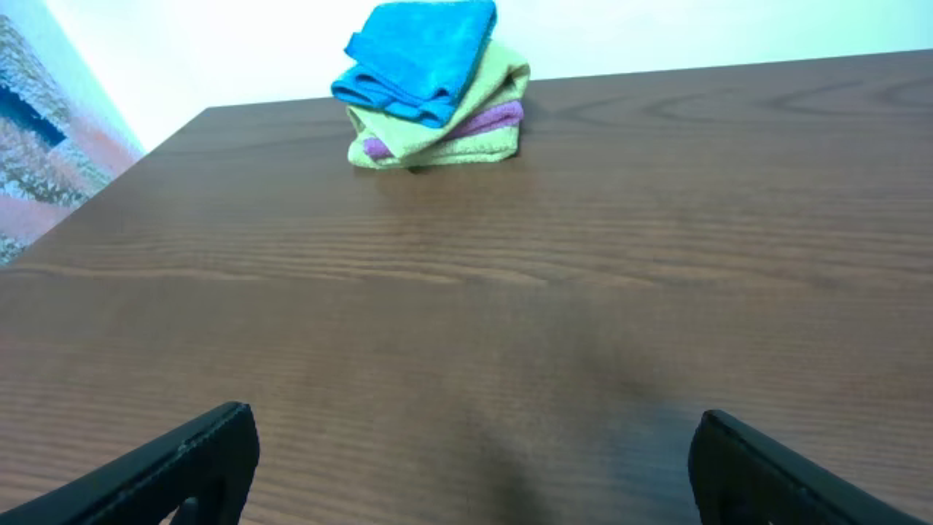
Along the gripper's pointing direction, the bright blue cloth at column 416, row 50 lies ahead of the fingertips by 39.9cm.
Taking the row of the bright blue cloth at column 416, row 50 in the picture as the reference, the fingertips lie below it.
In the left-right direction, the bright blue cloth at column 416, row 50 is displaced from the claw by 5.0cm left.
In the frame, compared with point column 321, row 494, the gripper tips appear higher.
